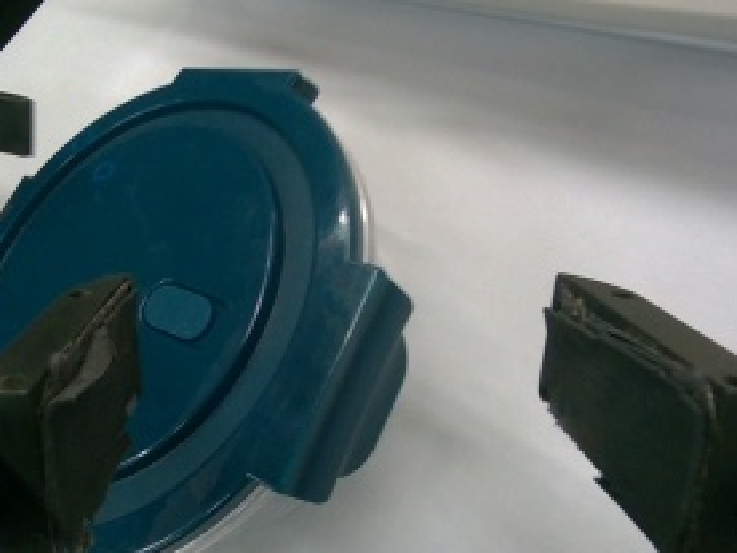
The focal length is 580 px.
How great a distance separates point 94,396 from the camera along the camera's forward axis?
74 mm

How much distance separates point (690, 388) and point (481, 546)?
103 mm

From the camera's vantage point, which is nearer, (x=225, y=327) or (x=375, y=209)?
(x=225, y=327)

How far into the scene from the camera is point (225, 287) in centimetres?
13.9

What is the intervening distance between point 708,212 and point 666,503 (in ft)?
0.41

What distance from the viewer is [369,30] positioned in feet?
0.86

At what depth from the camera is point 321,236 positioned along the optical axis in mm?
135

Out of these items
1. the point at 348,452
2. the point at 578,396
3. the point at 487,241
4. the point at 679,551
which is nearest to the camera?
the point at 679,551

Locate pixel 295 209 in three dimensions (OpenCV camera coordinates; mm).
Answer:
(-18, -16, 142)

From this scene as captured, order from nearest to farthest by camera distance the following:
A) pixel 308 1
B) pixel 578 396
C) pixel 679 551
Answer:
pixel 679 551 < pixel 578 396 < pixel 308 1

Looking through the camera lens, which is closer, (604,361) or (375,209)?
(604,361)

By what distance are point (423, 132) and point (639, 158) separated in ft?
0.24

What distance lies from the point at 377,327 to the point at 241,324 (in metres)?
0.03

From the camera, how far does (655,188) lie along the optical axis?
0.18 meters

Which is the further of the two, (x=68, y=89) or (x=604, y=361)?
(x=68, y=89)

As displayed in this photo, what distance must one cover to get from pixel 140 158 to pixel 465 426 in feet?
0.41

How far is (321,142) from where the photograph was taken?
147 millimetres

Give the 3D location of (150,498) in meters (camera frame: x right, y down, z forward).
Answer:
(-0.048, 0.049, 0.122)

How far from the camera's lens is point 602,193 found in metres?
0.19

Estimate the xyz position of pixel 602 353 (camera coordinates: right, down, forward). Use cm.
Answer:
(3.3, 1.1, 8.9)

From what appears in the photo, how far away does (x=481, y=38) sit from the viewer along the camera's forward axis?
0.23 m

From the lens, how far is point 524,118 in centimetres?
21.2

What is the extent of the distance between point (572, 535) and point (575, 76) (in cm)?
14.9
